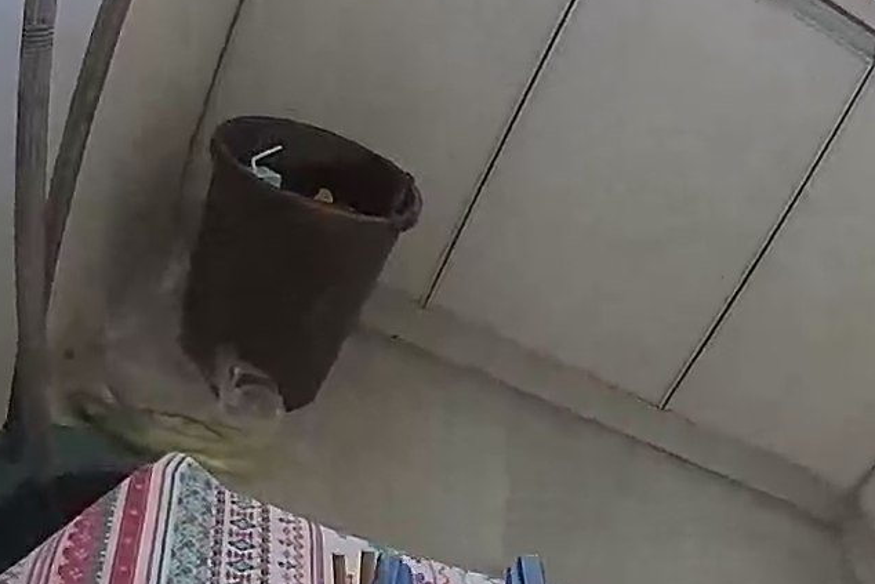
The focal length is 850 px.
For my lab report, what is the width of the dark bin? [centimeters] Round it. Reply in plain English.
Around 21 cm across.
